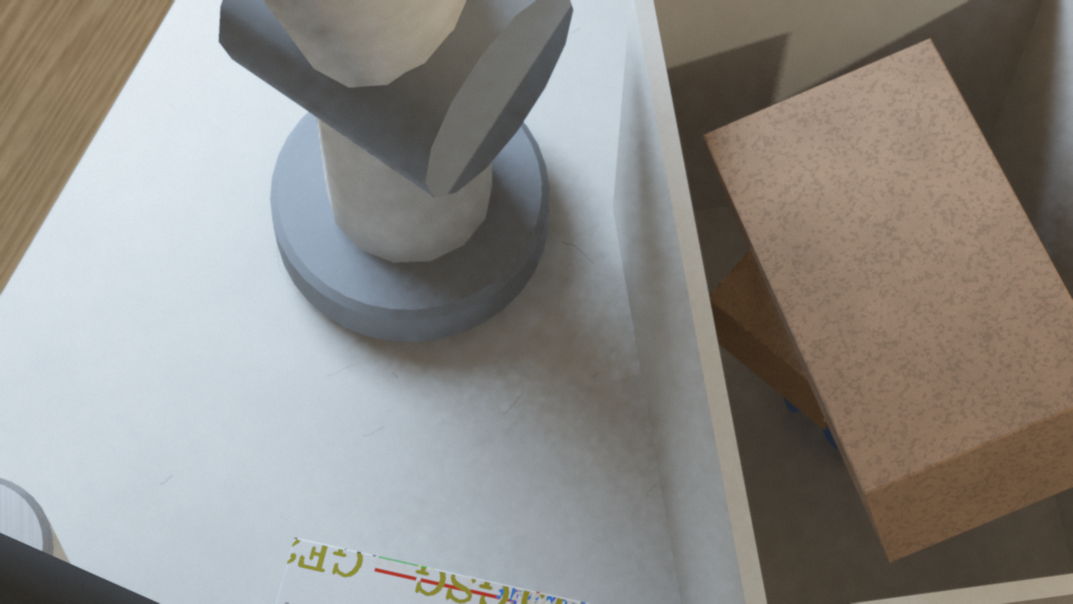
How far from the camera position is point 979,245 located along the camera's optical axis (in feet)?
3.370

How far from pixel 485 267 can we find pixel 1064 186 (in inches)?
11.32

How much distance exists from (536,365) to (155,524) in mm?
205

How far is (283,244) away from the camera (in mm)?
1254

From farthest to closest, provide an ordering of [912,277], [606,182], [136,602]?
[606,182] → [912,277] → [136,602]

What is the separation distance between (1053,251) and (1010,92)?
8.9 centimetres

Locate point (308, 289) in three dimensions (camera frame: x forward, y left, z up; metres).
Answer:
(1.256, 0.115, 0.006)

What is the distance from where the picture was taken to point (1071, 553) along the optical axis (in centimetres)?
121.7

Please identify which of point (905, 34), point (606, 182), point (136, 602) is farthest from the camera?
point (606, 182)

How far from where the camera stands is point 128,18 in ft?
7.457

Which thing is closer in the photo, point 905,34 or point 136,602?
point 136,602

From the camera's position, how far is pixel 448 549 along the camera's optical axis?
1222mm

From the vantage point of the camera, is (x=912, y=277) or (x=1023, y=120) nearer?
(x=912, y=277)

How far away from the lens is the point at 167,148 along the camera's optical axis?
1.312 metres

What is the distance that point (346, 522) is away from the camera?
122.8 centimetres

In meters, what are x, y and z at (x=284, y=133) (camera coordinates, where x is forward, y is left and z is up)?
(1.316, 0.133, 0.089)

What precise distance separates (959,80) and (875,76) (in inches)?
5.24

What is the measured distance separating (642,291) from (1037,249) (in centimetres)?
24.5

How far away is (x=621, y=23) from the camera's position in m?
1.346

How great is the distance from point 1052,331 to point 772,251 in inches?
4.94

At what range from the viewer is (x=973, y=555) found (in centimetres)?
122.1

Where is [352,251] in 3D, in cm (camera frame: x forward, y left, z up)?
(125.0, 9.2, 2.5)

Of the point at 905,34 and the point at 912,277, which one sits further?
the point at 905,34
